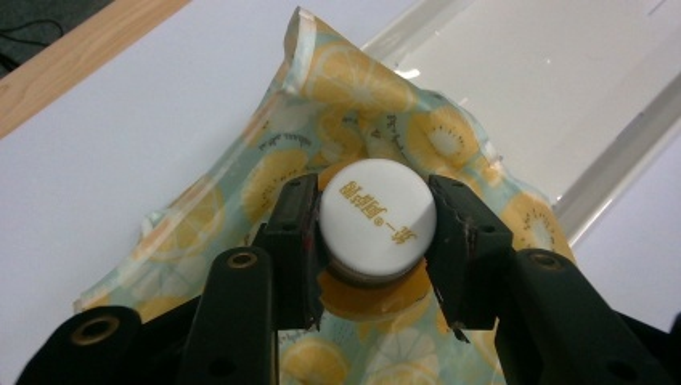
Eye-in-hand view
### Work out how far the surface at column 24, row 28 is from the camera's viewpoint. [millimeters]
1024 mm

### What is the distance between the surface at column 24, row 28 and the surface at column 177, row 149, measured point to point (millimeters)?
1171 mm

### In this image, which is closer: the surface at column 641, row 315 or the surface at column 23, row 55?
the surface at column 641, row 315

